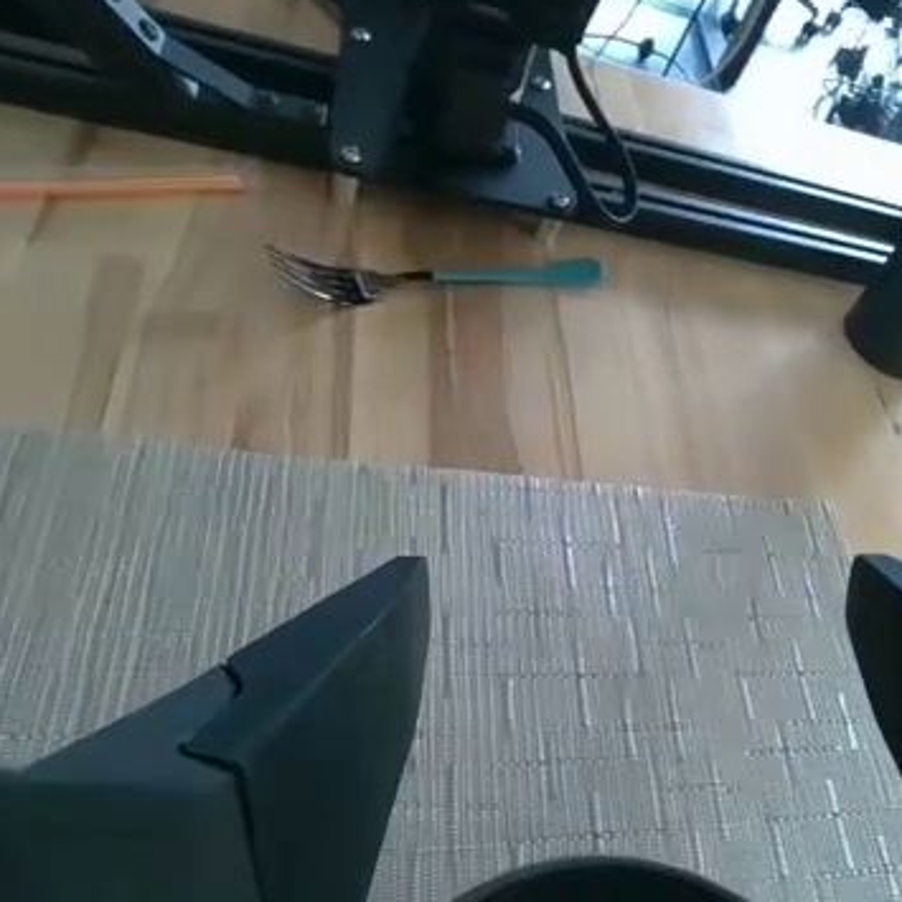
the fork at [336, 283] ahead of fingertips along the gripper's pointing direction = 28.4 cm.
left or right from the gripper to the fork at [336, 283] = Left.
